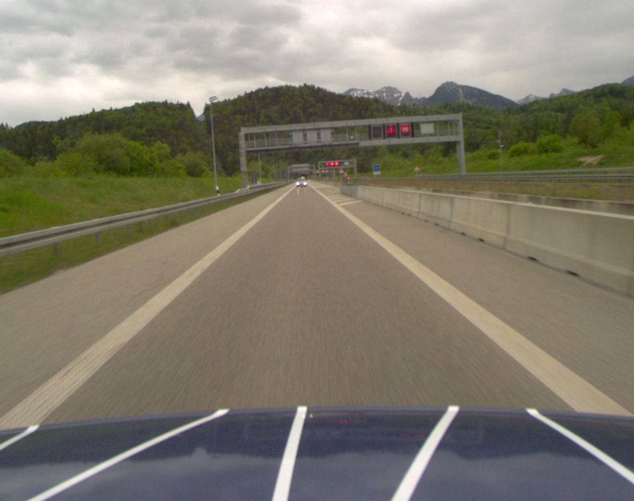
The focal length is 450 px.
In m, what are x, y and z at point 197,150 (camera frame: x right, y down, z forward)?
(-18.61, -15.48, 66.96)

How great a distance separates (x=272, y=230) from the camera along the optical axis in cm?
1462

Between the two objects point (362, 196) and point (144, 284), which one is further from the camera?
point (362, 196)

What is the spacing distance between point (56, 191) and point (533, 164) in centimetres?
4700

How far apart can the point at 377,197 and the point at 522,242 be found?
54.4 feet

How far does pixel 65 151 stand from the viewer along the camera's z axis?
1539 inches

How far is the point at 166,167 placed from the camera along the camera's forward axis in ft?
174

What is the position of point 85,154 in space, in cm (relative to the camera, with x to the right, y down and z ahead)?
(-2093, -863, 3891)

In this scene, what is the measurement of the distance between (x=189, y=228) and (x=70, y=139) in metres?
30.7

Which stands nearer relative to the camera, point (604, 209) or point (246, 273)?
point (246, 273)

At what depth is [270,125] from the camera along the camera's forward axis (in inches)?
2347

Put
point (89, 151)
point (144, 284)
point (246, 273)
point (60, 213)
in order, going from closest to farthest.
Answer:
point (144, 284)
point (246, 273)
point (60, 213)
point (89, 151)

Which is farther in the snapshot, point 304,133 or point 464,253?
point 304,133

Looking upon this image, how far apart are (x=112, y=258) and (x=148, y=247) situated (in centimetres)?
141

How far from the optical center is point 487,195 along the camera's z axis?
16.2 metres

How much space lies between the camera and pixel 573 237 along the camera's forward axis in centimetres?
657

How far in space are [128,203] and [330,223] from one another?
14.7 meters

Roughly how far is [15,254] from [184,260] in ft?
10.1

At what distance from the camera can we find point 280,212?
22.3 meters

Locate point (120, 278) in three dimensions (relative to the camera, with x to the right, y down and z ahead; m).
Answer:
(-3.55, 0.47, 8.10)

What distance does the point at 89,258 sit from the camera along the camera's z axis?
32.5 ft

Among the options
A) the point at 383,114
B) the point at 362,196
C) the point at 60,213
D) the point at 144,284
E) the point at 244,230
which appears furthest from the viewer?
the point at 383,114

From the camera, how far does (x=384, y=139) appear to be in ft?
198
